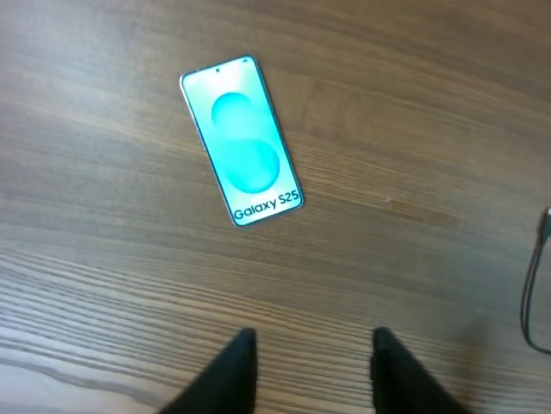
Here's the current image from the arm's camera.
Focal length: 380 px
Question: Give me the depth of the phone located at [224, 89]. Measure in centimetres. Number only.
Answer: 34.0

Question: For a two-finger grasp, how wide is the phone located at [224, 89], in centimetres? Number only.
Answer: 7.0

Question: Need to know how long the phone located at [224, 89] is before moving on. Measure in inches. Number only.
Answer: 5.6

